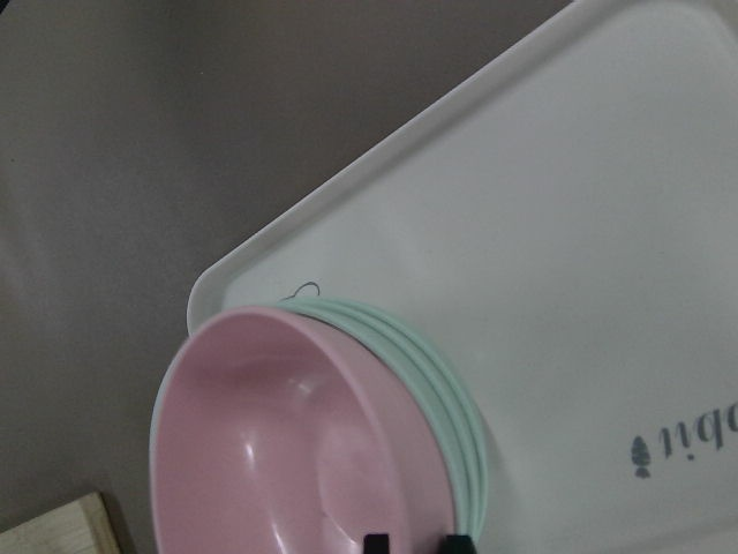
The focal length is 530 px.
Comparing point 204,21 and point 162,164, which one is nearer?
point 204,21

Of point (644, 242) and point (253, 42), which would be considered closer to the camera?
point (644, 242)

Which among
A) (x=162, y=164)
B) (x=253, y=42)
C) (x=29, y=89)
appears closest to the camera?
(x=253, y=42)

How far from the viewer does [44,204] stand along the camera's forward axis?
40.0 centimetres

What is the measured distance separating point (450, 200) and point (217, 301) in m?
0.155

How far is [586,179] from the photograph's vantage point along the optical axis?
0.744ft

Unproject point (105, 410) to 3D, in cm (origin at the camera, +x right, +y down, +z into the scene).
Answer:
(-18.9, 9.6, 37.9)

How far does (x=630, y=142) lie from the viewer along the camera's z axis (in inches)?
8.60

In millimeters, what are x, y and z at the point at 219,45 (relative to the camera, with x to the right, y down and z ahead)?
(-89, -136, 316)

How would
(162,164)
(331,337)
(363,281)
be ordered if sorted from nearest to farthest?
(331,337), (363,281), (162,164)

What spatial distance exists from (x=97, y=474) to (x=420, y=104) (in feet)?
1.126

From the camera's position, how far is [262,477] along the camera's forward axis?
25.3 cm

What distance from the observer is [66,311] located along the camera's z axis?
39.4cm

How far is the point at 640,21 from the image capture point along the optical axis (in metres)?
0.215

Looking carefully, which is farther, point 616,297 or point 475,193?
point 475,193

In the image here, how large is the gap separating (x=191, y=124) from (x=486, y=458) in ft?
0.838

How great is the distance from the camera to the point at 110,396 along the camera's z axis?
0.376 meters

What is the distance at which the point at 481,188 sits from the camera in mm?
247

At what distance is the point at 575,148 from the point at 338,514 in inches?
7.75

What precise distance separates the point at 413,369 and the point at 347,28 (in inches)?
7.01

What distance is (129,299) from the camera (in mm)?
362

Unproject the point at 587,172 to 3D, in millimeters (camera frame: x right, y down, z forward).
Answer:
(92, -44, 226)

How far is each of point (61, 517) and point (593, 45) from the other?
44.5 cm
